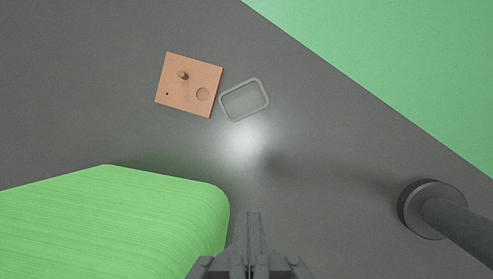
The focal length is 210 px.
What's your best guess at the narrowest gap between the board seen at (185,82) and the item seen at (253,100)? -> approx. 0.6 cm
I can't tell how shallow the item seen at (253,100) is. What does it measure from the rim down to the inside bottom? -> approx. 0.8 cm
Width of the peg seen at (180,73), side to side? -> approx. 1.1 cm
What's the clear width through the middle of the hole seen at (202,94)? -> approx. 2.2 cm
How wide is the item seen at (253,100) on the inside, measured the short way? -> approx. 4.2 cm
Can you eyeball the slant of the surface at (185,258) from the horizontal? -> approx. 90°
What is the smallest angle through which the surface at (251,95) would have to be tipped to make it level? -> approx. 0°
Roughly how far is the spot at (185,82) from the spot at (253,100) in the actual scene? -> approx. 11.2 cm
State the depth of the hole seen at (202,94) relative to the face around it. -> approx. 0.5 cm
